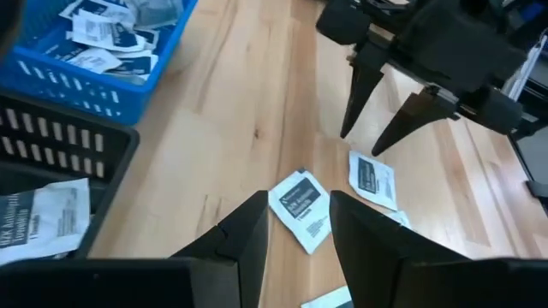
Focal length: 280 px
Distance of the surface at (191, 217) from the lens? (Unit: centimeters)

19.1 centimeters

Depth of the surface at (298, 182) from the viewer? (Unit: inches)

9.4 inches

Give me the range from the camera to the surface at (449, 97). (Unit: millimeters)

234 millimeters

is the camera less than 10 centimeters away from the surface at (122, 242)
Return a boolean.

false

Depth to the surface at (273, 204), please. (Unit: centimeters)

22.0 centimeters

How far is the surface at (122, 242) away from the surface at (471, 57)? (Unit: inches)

9.8 inches

